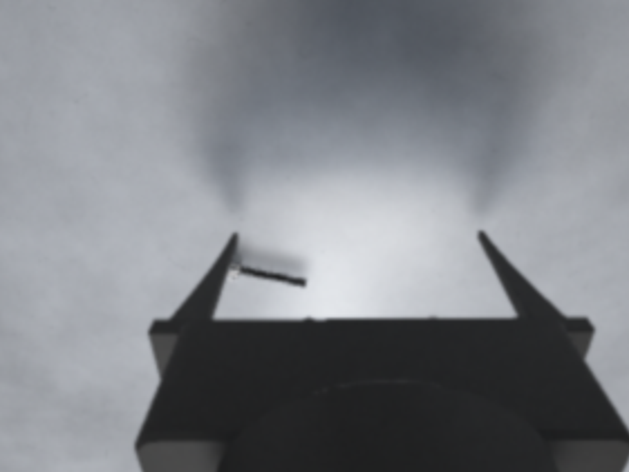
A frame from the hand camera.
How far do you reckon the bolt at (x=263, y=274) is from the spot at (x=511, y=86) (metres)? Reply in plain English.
Looks like 0.126 meters.
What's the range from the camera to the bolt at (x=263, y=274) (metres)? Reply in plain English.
It's roughly 0.205 meters from the lens.
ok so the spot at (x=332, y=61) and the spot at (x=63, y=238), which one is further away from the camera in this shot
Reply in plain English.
The more distant is the spot at (x=63, y=238).
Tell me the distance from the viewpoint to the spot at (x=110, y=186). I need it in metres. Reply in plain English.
Somewhere near 0.193 meters.
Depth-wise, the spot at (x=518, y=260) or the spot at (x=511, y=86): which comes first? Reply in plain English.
I'd say the spot at (x=511, y=86).
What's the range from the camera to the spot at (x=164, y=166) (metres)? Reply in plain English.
0.186 meters.
